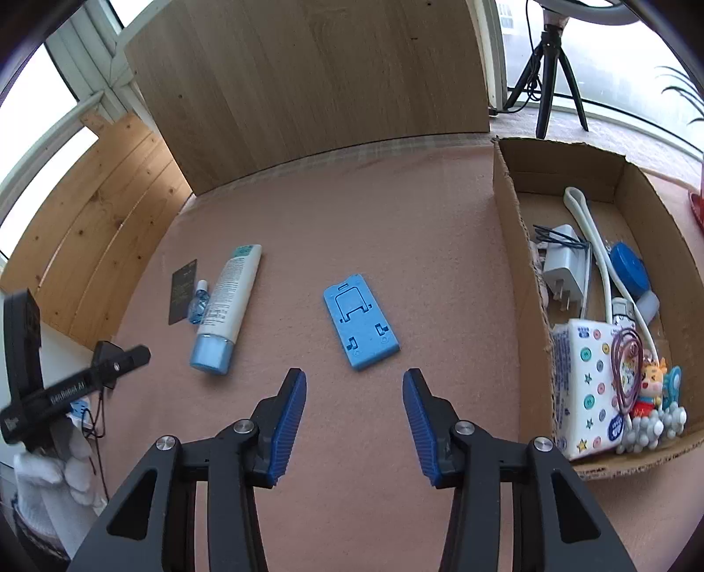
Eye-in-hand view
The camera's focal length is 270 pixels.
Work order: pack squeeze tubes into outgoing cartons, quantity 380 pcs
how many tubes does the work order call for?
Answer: The work order calls for 380 pcs.
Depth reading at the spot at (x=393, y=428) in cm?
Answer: roughly 16.6 centimetres
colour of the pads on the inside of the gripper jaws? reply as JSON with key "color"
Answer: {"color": "blue"}
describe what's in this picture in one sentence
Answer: A two-jaw gripper faces a pinkish tabletop holding a tube, a tiny bottle, a dark card and a flat plastic item, with an open box of assorted cables and small items on the right.
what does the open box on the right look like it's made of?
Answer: It looks like it's made of corrugated cardboard.
